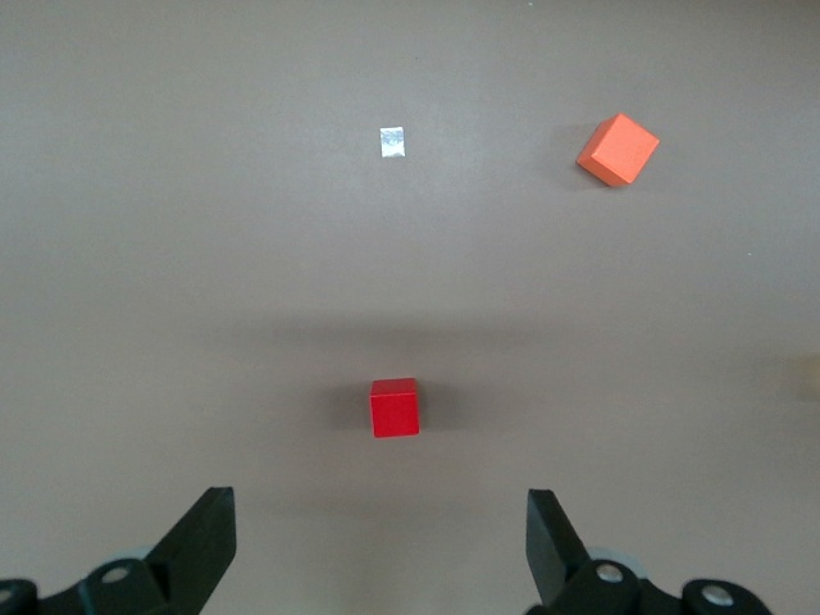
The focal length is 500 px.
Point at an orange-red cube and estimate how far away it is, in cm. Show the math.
Position in the image: (619, 147)
Edge pixels: (594, 134), (642, 166)
Size in the image = √((642 − 594)² + (166 − 134)²) = 58 px
Physical size ≈ 5.7 cm
Depth = focal length × physical size / size in the image = 500 × 5.7 / 58 = 49.1 cm
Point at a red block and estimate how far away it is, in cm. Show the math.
Position in the image: (393, 397)
Edge pixels: (392, 380), (396, 436)
Size in the image = √((396 − 392)² + (436 − 380)²) = 56 px
Physical size ≈ 6.1 cm
Depth = focal length × physical size / size in the image = 500 × 6.1 / 56 = 54.5 cm
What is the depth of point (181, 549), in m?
0.115
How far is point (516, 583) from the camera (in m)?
0.624
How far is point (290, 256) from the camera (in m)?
0.541
